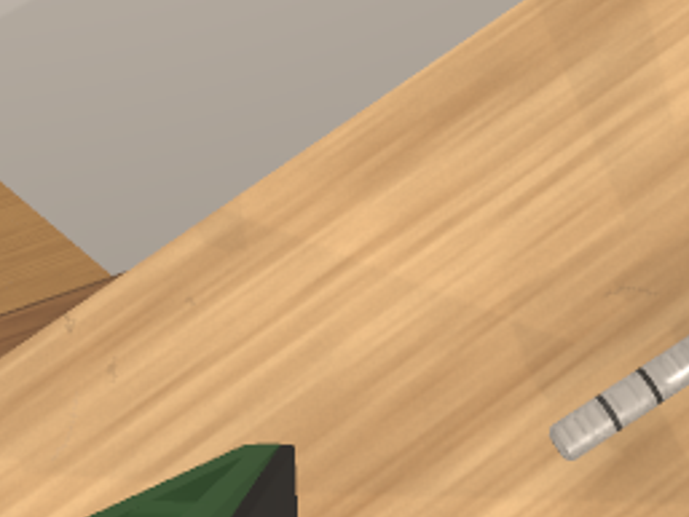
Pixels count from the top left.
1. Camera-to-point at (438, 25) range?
56.2 centimeters
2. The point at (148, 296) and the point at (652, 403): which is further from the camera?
the point at (148, 296)
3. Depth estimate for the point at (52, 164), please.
59.8 centimeters
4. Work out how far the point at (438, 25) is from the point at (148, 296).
39.3 centimeters
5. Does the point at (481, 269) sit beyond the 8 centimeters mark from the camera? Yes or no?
yes
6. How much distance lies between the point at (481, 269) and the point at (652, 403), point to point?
4.0 centimeters
